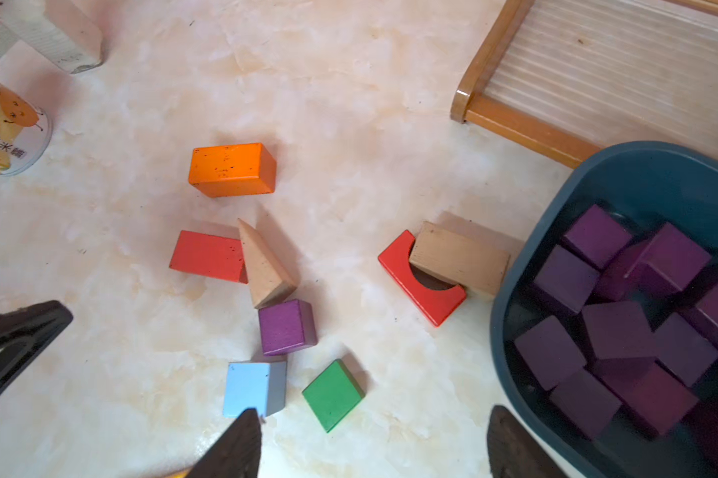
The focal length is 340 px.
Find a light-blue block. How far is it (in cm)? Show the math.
Position in the image: (253, 380)
Edge pixels: (225, 390), (285, 388)
Span in pixels = sqrt((285 - 225)**2 + (390 - 388)**2) = 60 px
Physical span ~ 3.8 cm
Distance from the camera = focal length * physical span / span in pixels = 340 * 3.8 / 60 = 21.5 cm
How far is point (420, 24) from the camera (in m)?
0.314
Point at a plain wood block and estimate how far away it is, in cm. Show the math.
Position in the image: (460, 260)
Edge pixels: (450, 283), (467, 237)
Span in pixels = sqrt((467 - 450)**2 + (283 - 237)**2) = 49 px
Physical span ~ 3.1 cm
Distance from the camera = focal length * physical span / span in pixels = 340 * 3.1 / 49 = 21.5 cm
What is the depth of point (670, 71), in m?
0.268
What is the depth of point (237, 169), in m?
0.258
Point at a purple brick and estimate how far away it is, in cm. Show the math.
Position in the image: (549, 352)
Edge pixels: (528, 366), (571, 338)
Span in pixels = sqrt((571 - 528)**2 + (366 - 338)**2) = 51 px
Physical span ~ 2.9 cm
Distance from the camera = focal length * physical span / span in pixels = 340 * 2.9 / 51 = 19.3 cm
